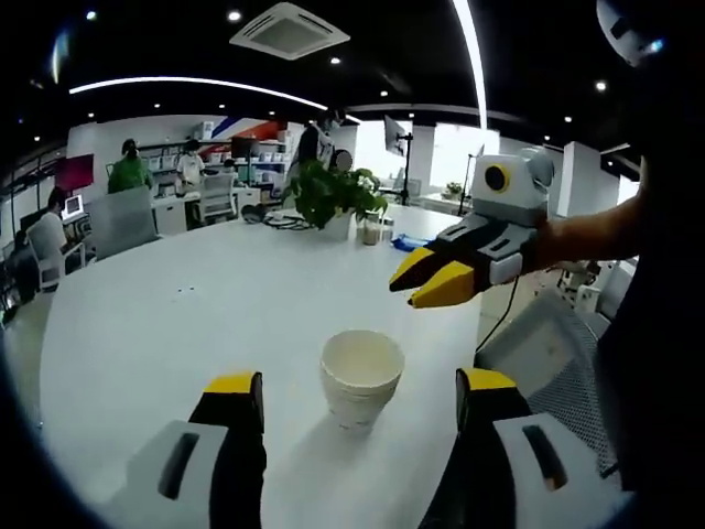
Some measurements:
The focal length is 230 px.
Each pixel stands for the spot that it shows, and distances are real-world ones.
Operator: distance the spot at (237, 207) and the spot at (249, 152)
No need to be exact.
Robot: Around 1.4 m, point to point.
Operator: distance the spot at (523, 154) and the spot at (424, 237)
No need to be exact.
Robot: Around 0.9 m, point to point.
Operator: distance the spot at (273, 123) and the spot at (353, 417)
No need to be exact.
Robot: Around 6.8 m, point to point.
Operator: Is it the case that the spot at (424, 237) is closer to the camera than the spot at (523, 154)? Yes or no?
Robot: no
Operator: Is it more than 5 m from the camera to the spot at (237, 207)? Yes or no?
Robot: no
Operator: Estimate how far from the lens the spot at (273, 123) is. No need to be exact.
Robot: Around 5.2 m.
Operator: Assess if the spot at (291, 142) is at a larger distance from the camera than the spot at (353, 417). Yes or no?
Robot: yes
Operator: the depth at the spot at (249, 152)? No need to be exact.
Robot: 3.4 m from the camera.
